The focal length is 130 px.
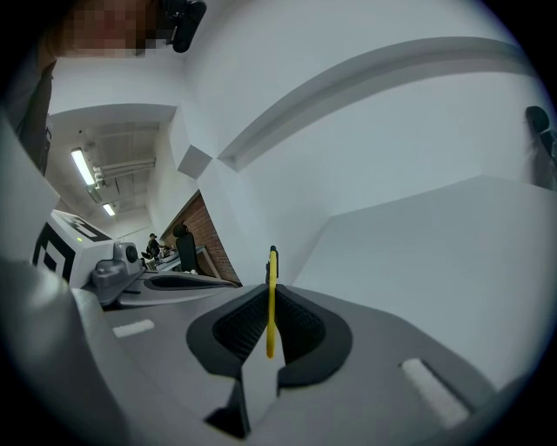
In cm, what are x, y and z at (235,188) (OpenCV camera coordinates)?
(-34.8, -26.5, 105.0)

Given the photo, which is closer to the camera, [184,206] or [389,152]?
[389,152]

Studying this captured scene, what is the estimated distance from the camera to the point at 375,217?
499mm

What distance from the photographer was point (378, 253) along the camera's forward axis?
0.29m

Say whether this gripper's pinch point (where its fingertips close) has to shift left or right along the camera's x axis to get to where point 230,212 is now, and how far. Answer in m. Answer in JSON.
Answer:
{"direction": "left", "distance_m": 0.372}

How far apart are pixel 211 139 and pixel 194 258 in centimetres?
121.4

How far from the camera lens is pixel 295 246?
40.09 inches

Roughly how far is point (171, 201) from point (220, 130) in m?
1.92

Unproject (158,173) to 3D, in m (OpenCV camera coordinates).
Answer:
(-2.445, -0.963, 2.087)

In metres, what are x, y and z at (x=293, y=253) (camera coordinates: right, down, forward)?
(0.135, 0.267, 1.047)

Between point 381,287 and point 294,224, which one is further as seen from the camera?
point 294,224

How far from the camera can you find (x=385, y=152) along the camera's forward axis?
1.684ft

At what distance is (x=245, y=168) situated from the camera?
1.02 m

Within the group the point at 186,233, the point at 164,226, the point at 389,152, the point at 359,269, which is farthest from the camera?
the point at 164,226

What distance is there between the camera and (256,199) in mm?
1071

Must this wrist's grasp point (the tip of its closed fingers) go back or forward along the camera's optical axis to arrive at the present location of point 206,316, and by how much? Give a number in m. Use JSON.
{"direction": "back", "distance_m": 0.050}

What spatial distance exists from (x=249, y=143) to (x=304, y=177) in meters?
0.52

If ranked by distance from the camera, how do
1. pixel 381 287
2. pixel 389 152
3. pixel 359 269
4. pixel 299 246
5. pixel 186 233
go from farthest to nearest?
pixel 186 233 > pixel 299 246 > pixel 389 152 > pixel 359 269 > pixel 381 287

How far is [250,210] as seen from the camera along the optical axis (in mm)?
1121

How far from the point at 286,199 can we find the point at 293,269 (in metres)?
0.61

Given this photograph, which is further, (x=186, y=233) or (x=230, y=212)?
(x=186, y=233)

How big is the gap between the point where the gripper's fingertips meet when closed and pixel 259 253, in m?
1.04

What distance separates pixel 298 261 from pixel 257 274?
1.296 ft

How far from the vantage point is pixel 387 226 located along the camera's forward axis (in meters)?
0.38

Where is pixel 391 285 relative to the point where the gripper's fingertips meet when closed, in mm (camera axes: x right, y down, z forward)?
(226, 72, 84)

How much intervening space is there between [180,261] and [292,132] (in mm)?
1906

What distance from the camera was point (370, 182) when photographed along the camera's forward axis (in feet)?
2.00
